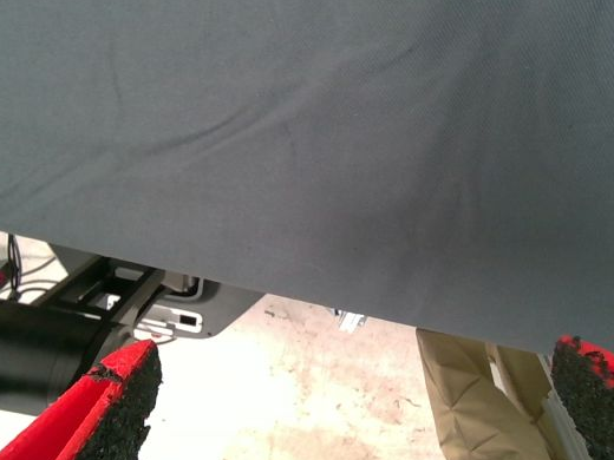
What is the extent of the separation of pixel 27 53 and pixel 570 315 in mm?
295

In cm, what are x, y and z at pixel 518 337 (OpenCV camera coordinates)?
(12.1, 6.2, 25.5)

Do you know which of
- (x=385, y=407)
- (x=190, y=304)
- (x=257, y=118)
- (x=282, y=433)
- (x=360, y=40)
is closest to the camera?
(x=360, y=40)

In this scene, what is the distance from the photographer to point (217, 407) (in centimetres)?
181.3

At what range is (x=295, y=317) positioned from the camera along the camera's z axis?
1548mm

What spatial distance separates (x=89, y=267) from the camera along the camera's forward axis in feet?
2.457

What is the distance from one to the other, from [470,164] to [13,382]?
537 mm

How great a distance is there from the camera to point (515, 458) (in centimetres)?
78.2

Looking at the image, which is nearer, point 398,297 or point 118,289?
point 398,297

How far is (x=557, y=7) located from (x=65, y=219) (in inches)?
9.68

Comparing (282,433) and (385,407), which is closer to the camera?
(385,407)

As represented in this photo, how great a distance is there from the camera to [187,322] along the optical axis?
1.081 m

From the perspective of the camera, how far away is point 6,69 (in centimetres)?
19.9

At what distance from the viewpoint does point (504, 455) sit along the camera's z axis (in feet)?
2.589

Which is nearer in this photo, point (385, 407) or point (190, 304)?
point (190, 304)

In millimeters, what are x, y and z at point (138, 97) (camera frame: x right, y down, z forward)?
(-74, -58, 201)

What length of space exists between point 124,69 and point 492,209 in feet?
0.586

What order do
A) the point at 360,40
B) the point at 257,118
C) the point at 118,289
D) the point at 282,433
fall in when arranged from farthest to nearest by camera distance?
the point at 282,433 → the point at 118,289 → the point at 257,118 → the point at 360,40

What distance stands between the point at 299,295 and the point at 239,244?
0.148ft

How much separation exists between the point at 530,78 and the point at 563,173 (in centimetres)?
4.9

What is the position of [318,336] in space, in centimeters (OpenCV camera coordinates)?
(4.0, 37.4, 158.6)

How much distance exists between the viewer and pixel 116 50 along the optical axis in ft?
0.627

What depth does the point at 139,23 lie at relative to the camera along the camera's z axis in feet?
0.606
